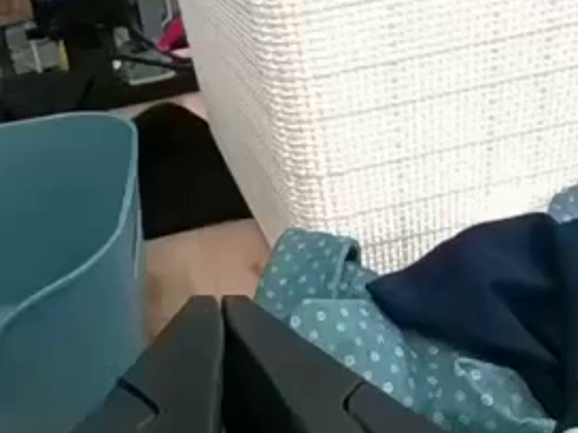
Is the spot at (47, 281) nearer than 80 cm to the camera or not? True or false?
true

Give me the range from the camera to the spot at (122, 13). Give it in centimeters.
71.6

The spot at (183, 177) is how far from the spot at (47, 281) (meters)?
0.178

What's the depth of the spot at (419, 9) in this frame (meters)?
0.282

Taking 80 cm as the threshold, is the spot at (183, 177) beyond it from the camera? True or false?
false

